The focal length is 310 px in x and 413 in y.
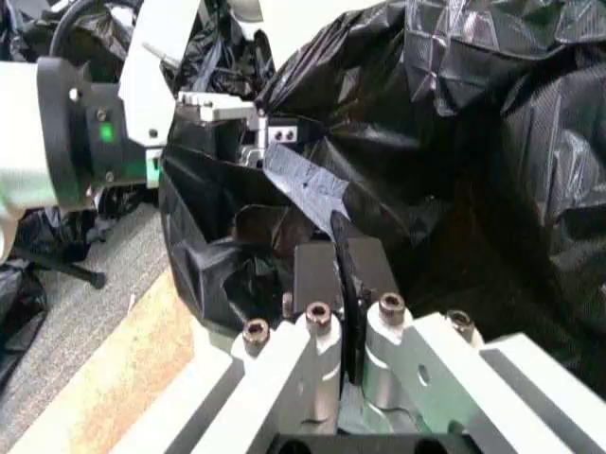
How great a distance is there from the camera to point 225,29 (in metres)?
1.06

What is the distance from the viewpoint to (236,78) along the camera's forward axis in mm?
941

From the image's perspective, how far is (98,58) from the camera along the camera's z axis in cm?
70.9

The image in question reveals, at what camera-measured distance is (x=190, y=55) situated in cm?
102.4

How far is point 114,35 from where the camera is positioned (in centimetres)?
70.2
